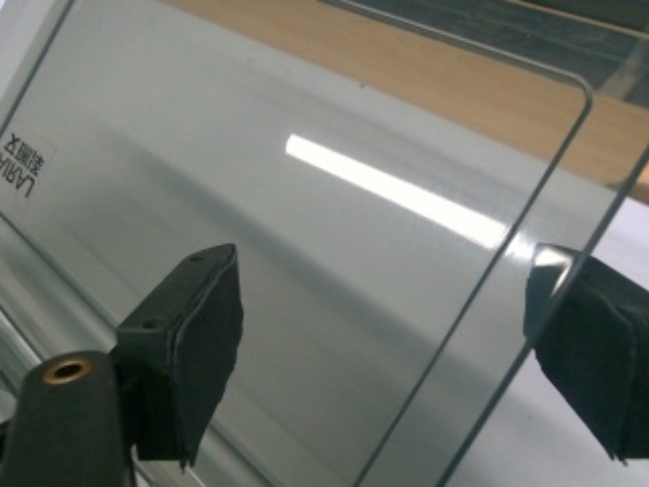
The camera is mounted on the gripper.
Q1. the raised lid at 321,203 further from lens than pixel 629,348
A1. Yes

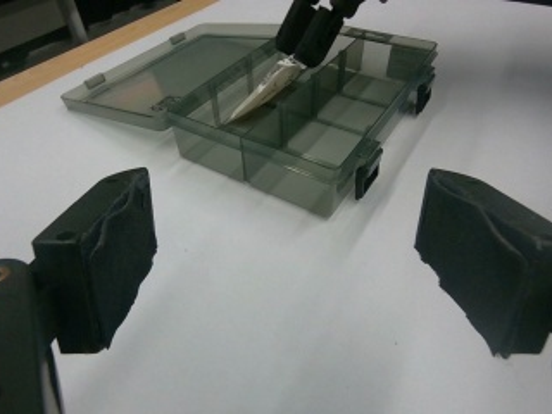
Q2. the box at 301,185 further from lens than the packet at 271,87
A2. No

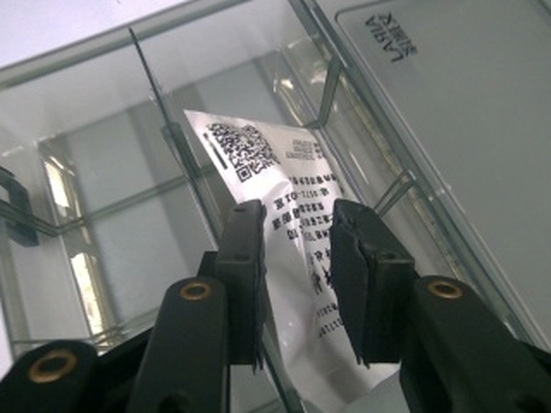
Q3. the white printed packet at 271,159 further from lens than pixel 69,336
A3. No

